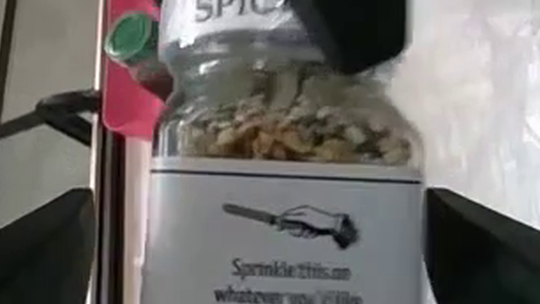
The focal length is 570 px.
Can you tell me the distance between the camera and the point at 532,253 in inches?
3.24

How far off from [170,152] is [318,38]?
2.8cm

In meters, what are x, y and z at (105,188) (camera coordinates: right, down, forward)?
(-0.152, 0.033, 0.516)

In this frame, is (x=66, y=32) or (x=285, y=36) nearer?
(x=285, y=36)

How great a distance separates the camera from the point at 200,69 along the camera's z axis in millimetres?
90

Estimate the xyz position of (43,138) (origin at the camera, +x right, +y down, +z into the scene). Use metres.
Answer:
(-0.791, -0.045, 1.919)

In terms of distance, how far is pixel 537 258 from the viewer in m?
0.080

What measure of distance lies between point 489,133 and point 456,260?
31.6 cm

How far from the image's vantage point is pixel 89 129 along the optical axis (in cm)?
59.1

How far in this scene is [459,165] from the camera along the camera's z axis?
1.287 feet

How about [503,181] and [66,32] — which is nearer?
[503,181]

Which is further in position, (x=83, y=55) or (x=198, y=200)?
(x=83, y=55)

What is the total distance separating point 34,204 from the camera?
5.998 ft

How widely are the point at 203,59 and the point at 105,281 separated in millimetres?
431

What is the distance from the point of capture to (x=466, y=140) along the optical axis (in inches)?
15.61

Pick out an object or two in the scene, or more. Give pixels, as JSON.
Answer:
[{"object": "clear spice jar", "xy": [288, 151]}]

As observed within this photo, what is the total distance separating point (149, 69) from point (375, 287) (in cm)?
37.4

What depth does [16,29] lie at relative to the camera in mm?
2240
